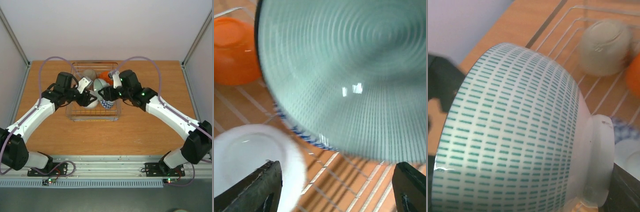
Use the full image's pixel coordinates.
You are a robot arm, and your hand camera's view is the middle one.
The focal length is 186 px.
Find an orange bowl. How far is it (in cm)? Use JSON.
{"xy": [227, 51], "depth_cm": 26.4}
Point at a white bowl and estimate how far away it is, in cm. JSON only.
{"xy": [243, 160], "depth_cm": 16.5}
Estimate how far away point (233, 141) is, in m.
0.173
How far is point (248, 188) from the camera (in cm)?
6.4
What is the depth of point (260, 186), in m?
0.071
